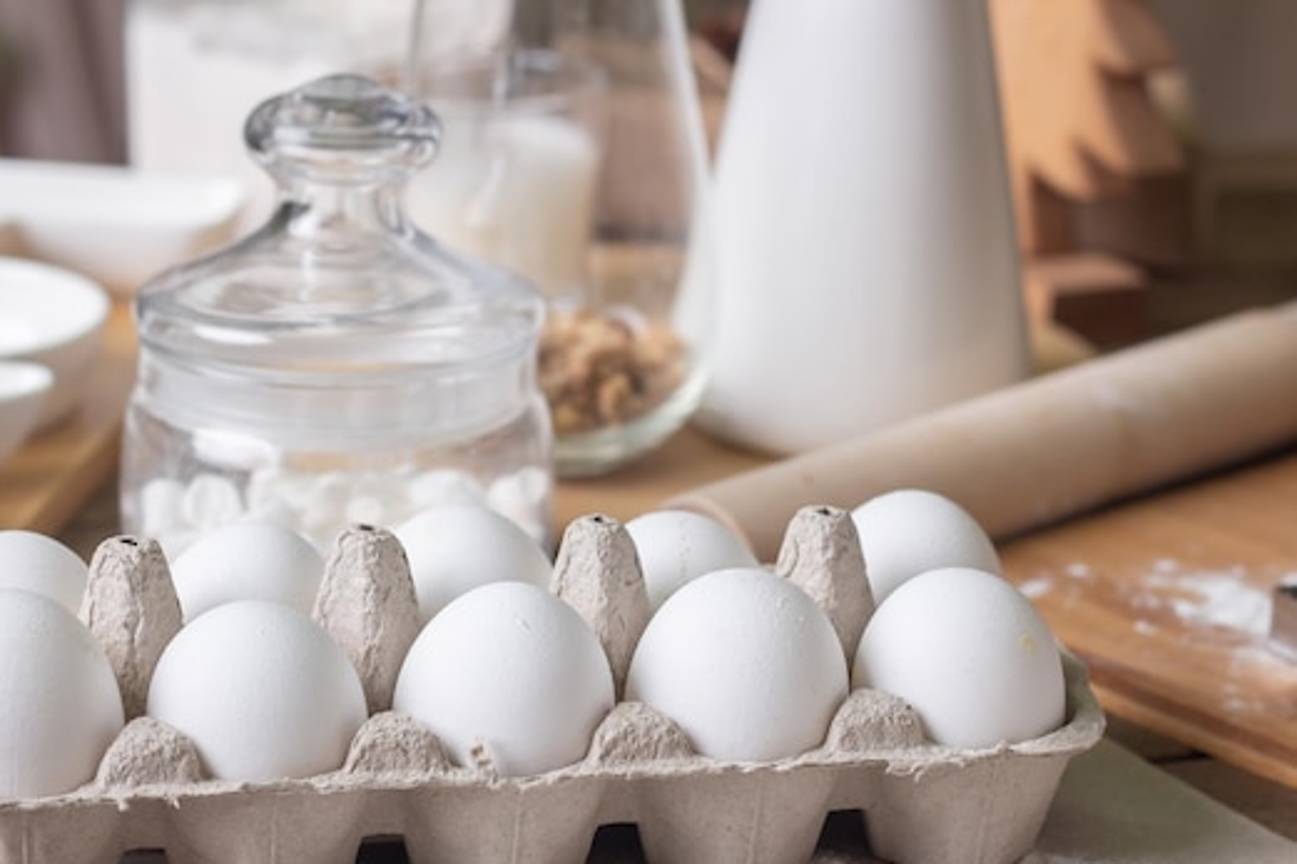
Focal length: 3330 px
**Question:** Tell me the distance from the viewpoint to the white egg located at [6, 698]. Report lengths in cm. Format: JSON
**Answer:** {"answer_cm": 66.0}

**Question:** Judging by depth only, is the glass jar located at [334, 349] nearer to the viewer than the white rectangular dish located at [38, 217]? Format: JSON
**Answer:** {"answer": true}

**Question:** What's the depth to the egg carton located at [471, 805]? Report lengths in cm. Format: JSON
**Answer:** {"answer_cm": 68.3}

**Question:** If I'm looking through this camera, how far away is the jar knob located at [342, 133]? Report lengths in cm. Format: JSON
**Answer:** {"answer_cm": 80.2}

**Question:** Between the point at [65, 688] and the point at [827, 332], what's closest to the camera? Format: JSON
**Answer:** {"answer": "point at [65, 688]"}

